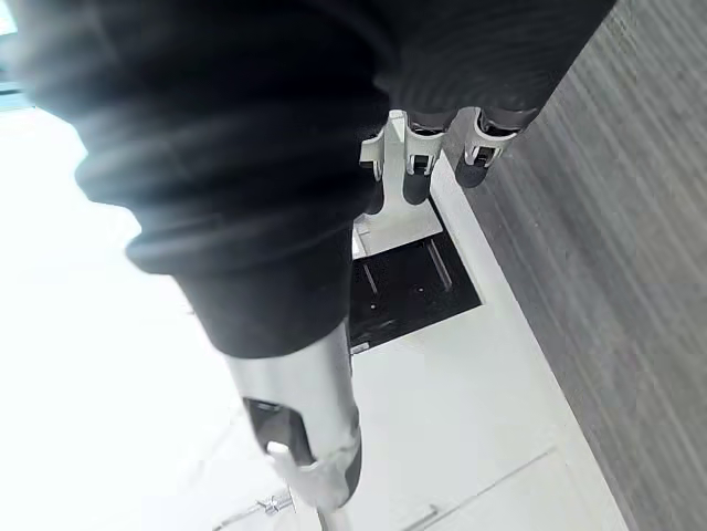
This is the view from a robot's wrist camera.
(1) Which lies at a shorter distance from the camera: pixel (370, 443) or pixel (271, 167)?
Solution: Pixel (271, 167).
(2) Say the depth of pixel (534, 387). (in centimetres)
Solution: 104.1 cm.
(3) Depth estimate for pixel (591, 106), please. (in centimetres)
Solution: 63.8 cm.
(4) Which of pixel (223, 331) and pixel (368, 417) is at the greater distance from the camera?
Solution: Pixel (368, 417).
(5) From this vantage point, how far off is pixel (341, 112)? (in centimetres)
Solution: 6.5 cm.
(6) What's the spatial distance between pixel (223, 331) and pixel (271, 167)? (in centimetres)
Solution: 3.6 cm.
